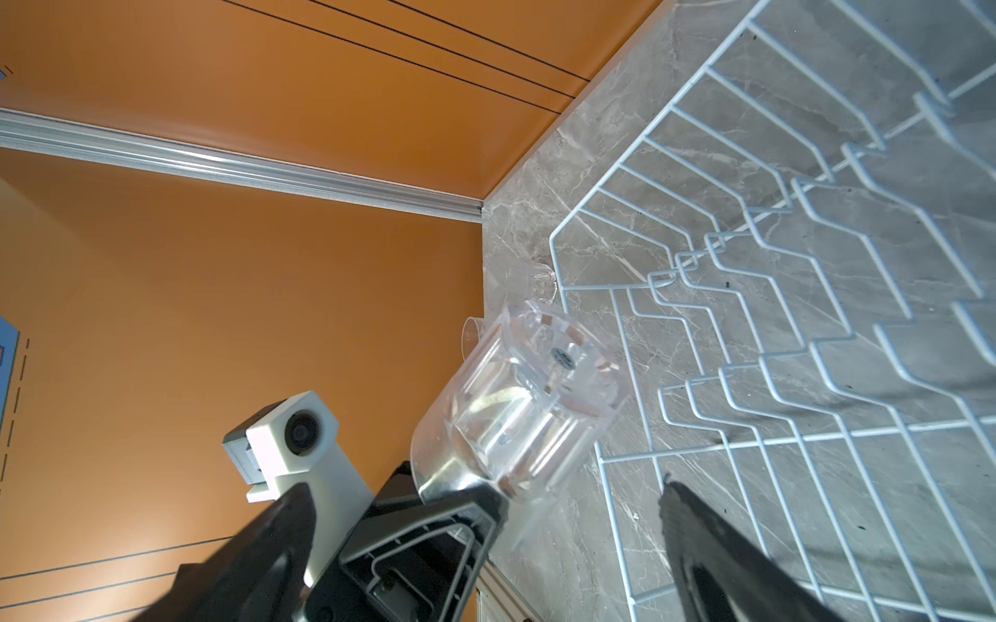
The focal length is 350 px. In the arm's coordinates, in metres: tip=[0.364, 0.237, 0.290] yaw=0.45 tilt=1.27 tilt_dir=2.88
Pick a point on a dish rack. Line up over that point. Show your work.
Dish rack: pixel (779, 270)
Going straight down, the gripper lands at: (922, 435)
Gap right in the image ≈ -0.053 m
Gap up in the image ≈ 0.107 m
Image right, in the arm's axes = (cos(yaw), sin(yaw)) = (cos(0.45), sin(0.45)) = (0.900, 0.435)
Image up, in the arm's axes = (-sin(yaw), cos(yaw)) = (-0.435, 0.900)
Move = gap right · image right + gap up · image up = -0.053 · (0.900, 0.435) + 0.107 · (-0.435, 0.900) = (-0.094, 0.073) m
New position = tip + move = (0.364, 0.237) + (-0.094, 0.073) = (0.270, 0.310) m
Distance to move = √((-0.094)² + 0.073²) = 0.119 m
Lined up already (within 0.02 m)? 0.119 ≥ 0.02, so no
